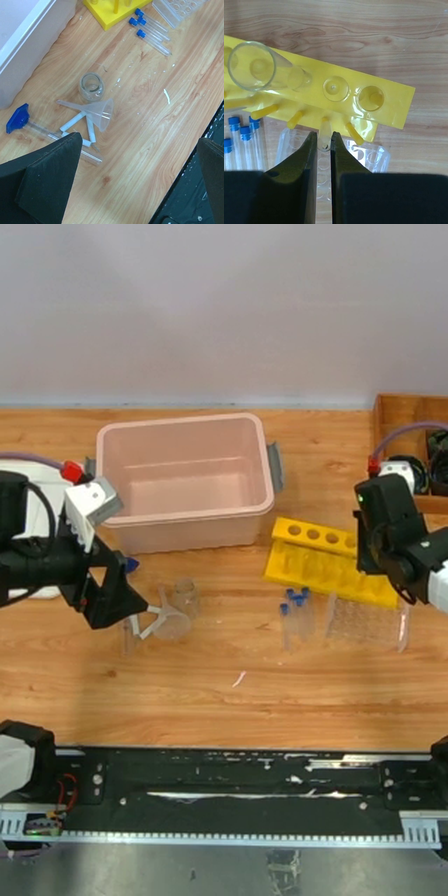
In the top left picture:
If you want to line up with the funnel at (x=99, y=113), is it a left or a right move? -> left
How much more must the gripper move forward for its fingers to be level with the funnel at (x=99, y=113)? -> 152 millimetres
